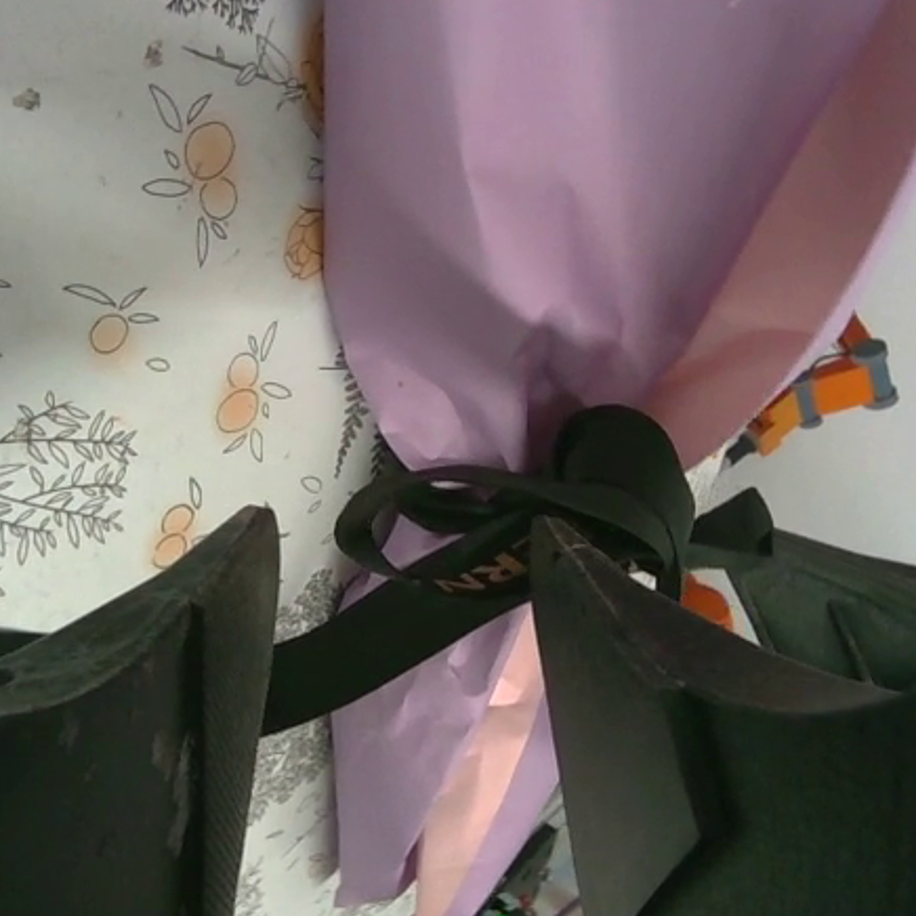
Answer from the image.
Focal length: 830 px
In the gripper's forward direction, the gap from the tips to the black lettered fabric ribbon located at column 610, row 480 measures 1.1 inches.
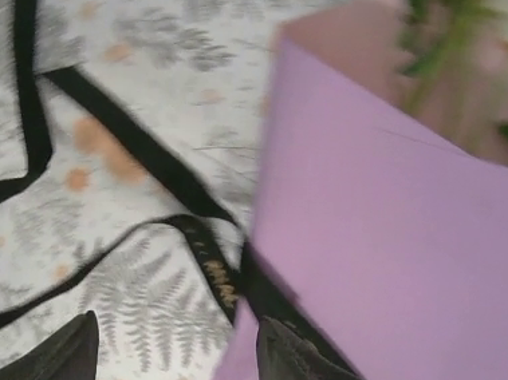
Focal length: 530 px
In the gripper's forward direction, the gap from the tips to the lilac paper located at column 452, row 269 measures 3.4 inches.
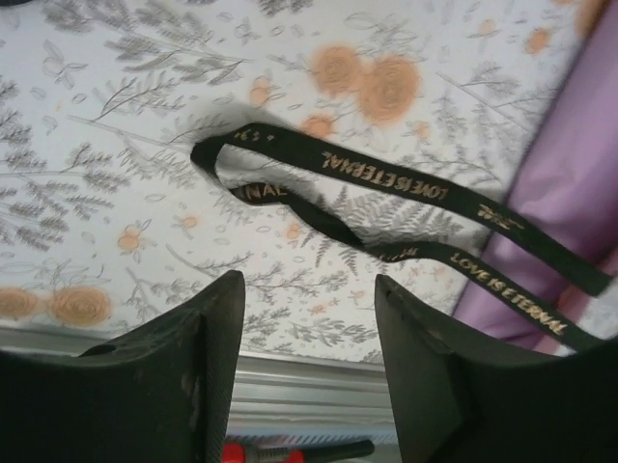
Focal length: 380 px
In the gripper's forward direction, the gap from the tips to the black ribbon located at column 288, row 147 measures 4.9 inches.
